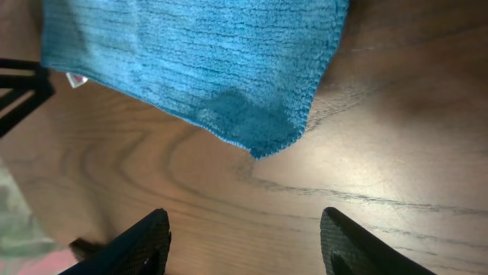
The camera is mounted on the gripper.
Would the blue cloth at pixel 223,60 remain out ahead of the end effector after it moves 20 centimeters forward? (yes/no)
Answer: no
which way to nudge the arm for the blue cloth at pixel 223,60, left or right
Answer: I'm going with left.
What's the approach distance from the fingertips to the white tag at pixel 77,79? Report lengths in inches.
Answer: About 7.6 inches along the axis.
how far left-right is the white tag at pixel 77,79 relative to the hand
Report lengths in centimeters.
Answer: 17.8 centimeters left to line up with the white tag at pixel 77,79.
